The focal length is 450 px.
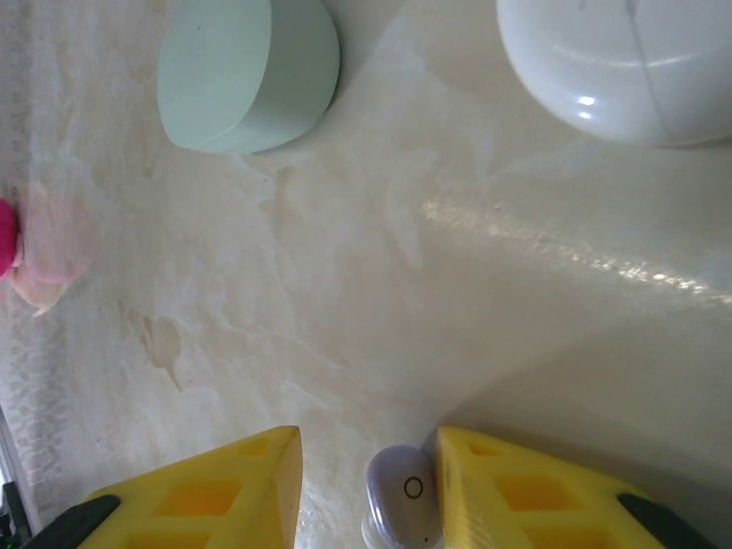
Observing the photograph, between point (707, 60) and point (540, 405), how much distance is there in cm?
5.9

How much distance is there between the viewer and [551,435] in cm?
8.2

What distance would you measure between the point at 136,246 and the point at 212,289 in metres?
0.075

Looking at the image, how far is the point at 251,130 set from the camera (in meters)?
0.110

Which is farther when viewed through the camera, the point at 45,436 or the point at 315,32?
the point at 45,436

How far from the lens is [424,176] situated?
0.322 ft

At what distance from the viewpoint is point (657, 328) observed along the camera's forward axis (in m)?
0.070

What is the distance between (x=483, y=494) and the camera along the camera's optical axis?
6.4 cm

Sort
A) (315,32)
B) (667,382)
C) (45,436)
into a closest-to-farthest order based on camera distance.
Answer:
(667,382) < (315,32) < (45,436)

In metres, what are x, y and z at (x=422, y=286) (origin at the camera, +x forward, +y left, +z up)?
(0.100, -0.012, -0.002)

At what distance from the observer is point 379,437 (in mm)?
112

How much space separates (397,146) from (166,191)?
0.126 metres

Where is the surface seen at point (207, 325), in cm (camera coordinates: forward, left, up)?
(17.0, 6.0, -1.7)

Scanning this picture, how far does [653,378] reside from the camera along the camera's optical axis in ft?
0.230

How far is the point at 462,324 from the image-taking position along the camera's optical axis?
94 mm

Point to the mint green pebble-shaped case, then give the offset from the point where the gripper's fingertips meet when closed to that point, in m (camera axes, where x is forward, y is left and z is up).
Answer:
(246, 74), offset (0.007, 0.027, 0.081)

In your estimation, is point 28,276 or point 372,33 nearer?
point 372,33

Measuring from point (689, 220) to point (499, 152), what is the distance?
0.034m
